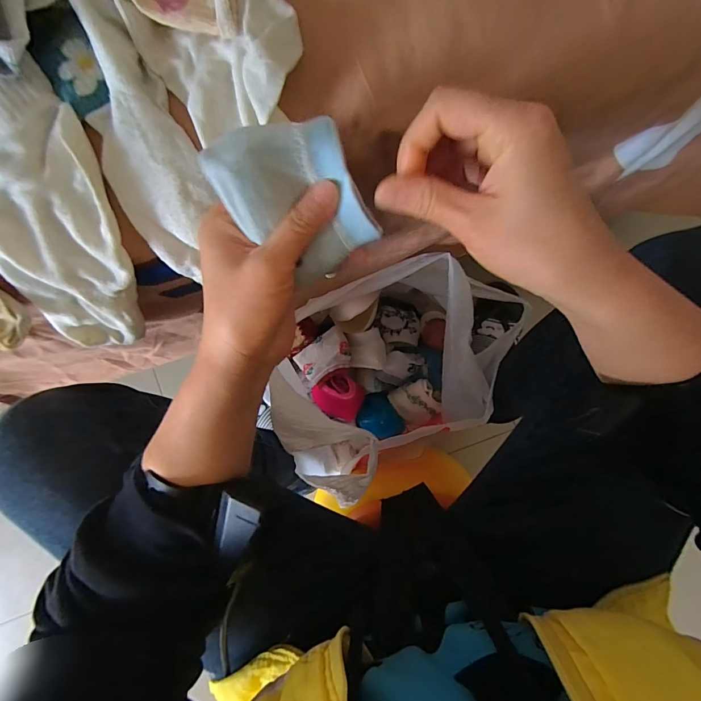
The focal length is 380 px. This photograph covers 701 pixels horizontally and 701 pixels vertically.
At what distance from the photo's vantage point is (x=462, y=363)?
488 mm

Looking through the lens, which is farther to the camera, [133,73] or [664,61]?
[664,61]

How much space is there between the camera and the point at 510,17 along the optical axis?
0.234m

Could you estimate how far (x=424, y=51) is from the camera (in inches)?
9.26

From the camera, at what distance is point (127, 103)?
0.713 ft

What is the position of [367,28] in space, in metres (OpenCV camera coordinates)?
(0.010, -0.195, 0.228)

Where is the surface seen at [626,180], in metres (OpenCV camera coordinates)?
(0.271, -0.167, 0.369)

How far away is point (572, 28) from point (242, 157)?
23.5 centimetres

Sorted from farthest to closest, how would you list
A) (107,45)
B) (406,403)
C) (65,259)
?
(406,403) > (65,259) > (107,45)

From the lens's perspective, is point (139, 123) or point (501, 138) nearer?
point (501, 138)

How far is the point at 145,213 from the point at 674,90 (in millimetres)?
387

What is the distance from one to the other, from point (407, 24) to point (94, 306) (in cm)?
28.3

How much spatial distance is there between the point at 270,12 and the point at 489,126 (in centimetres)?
14.6

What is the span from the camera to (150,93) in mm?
224

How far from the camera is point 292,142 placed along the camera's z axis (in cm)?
18.9

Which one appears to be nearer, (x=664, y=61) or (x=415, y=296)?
(x=664, y=61)

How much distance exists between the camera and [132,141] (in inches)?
8.87

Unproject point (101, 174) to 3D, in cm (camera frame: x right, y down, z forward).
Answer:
(-15.4, -10.9, 23.3)

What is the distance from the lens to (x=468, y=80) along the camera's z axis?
244mm

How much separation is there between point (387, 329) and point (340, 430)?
0.884ft

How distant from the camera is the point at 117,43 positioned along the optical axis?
212 mm

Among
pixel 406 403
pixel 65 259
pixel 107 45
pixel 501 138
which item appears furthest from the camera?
pixel 406 403

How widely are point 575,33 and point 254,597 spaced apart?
50.1cm
